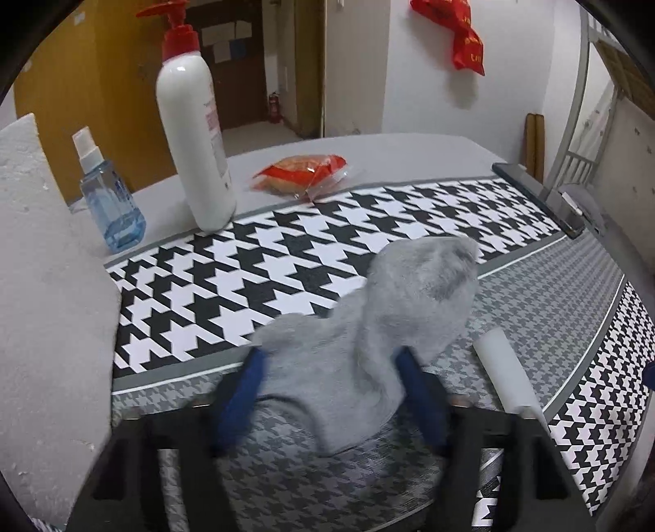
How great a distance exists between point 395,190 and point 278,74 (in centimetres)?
353.0

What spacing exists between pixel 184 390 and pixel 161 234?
156mm

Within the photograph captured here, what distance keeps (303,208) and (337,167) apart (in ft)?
0.180

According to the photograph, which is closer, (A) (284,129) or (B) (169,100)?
(B) (169,100)

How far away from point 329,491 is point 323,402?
0.045 m

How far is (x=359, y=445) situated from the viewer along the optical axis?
3.91 inches

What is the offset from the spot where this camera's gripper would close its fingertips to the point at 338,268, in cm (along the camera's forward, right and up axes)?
(3.7, 0.6, 4.5)

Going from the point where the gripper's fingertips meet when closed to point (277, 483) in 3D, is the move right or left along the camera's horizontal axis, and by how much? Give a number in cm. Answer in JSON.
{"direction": "left", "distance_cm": 2.3}

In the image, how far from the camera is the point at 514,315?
141 millimetres

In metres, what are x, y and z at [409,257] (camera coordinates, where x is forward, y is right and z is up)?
(0.150, 0.050, 0.017)

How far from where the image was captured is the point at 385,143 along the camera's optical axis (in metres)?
0.323

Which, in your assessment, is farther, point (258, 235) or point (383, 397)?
point (258, 235)

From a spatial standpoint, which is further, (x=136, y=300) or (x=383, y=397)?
(x=136, y=300)

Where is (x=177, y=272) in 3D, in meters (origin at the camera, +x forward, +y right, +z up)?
(0.167, -0.116, 0.009)

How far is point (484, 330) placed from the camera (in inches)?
5.34

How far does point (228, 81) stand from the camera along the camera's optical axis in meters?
2.318

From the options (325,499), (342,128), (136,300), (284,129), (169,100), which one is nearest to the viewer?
(325,499)

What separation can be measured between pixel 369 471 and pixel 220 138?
0.772 ft

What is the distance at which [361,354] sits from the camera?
119 mm

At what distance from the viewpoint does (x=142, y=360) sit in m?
0.121

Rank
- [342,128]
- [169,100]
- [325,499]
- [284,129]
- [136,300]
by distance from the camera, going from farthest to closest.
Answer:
[284,129], [342,128], [136,300], [169,100], [325,499]

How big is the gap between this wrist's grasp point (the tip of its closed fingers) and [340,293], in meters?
0.039

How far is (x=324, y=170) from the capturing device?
213 mm

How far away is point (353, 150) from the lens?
299 millimetres

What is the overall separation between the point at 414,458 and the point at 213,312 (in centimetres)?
14.0

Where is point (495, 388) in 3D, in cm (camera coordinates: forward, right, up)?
(10.9, 9.2, -5.8)

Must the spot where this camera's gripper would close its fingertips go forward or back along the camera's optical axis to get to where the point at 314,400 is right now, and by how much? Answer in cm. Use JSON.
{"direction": "back", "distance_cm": 2.1}
